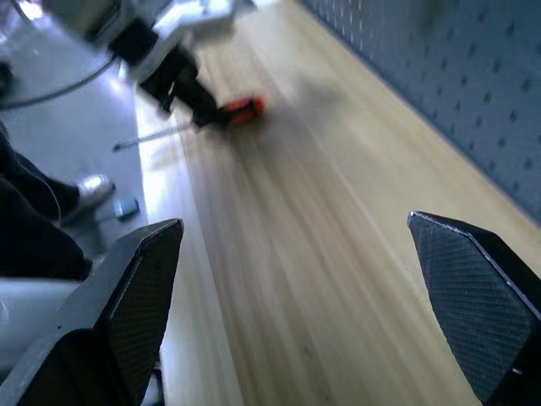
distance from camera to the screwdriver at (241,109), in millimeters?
approximately 377 mm
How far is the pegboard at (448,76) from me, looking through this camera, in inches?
approximately 11 in
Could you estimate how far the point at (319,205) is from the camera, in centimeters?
approximately 29 cm
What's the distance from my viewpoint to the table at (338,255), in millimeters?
approximately 258 mm
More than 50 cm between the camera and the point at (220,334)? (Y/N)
N
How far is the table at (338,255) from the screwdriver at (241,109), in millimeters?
approximately 206 mm
